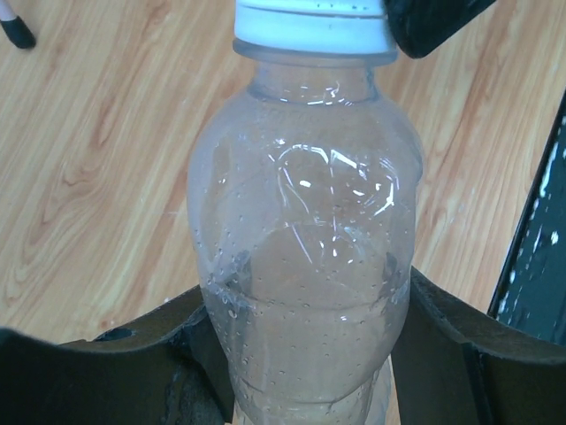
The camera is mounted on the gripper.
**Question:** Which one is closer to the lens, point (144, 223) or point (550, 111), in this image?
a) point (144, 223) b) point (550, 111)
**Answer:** b

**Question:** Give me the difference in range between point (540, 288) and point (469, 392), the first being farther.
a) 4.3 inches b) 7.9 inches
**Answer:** b

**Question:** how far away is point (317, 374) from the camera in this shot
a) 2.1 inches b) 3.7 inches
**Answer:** b

